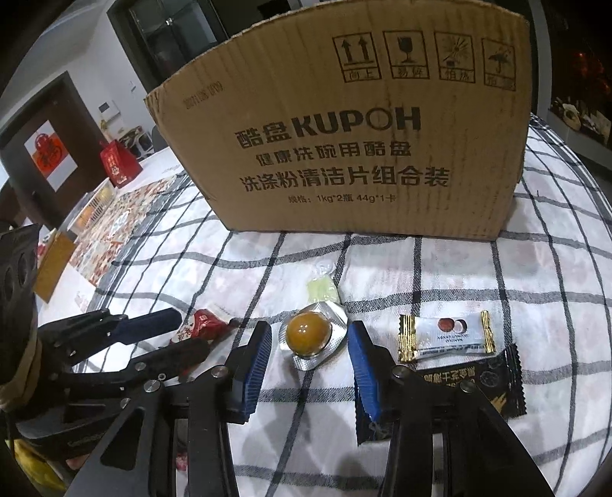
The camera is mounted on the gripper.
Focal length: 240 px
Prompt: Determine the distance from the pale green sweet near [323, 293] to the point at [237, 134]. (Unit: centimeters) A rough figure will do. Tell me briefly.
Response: The distance is about 11 cm.

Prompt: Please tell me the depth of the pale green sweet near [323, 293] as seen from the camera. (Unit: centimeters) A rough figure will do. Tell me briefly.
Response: Roughly 14 cm from the viewpoint.

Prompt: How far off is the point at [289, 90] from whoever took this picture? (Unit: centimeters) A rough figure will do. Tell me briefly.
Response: It's about 9 cm away.

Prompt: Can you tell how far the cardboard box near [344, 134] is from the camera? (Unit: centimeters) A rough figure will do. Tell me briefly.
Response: Its depth is about 11 cm.

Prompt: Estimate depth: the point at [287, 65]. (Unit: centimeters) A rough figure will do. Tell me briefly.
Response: Roughly 8 cm.

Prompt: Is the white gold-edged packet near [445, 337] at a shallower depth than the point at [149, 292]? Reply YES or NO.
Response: YES

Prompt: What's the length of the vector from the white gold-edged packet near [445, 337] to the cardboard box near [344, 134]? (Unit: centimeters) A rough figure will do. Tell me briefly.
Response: Roughly 12 cm.

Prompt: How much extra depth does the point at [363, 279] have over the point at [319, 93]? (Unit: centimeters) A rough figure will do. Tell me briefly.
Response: The gap is 6 cm.

